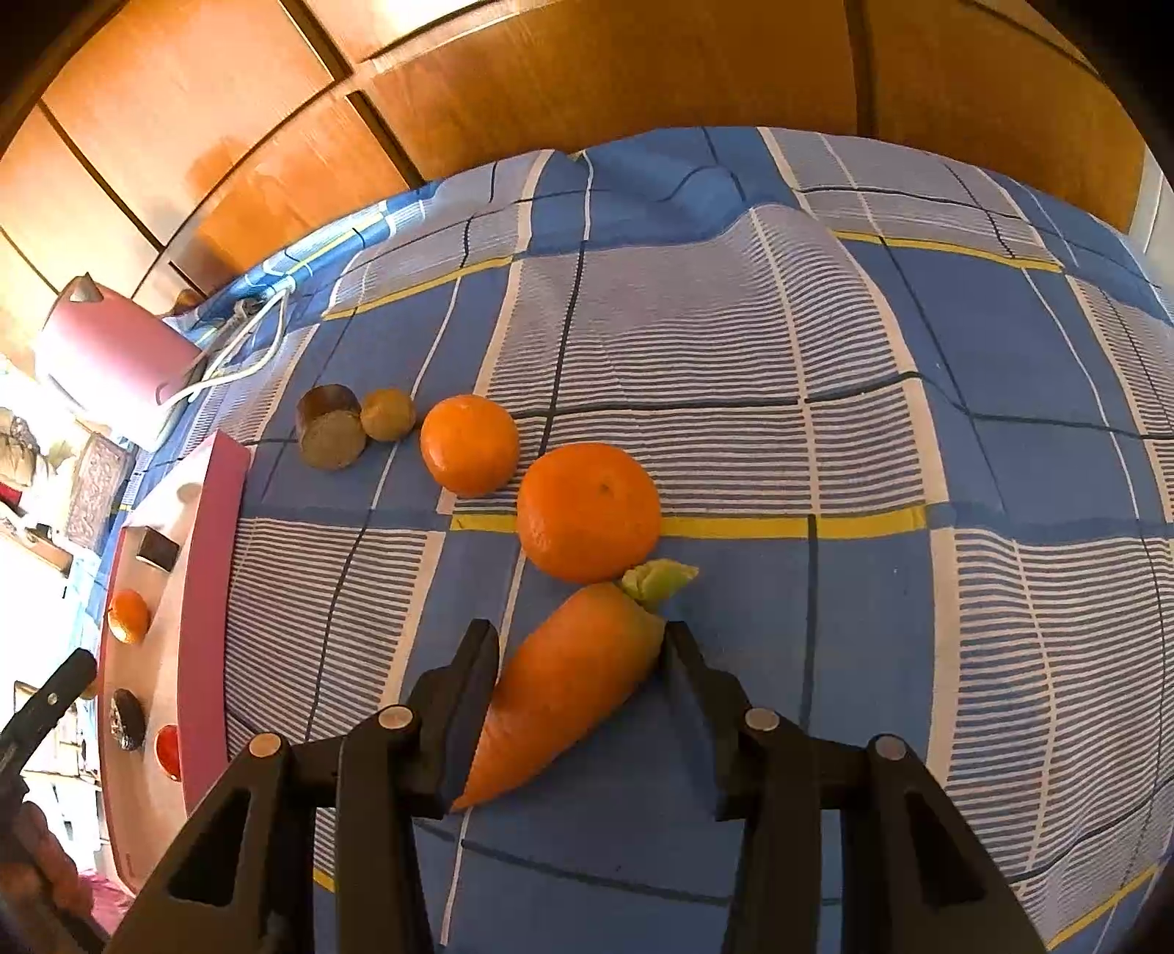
Input: Where is the carrot located with respect to the camera? Answer as x, y, z in inches, with axes x forward, y right, z down.
Output: (4.1, 0.2, 1.3)
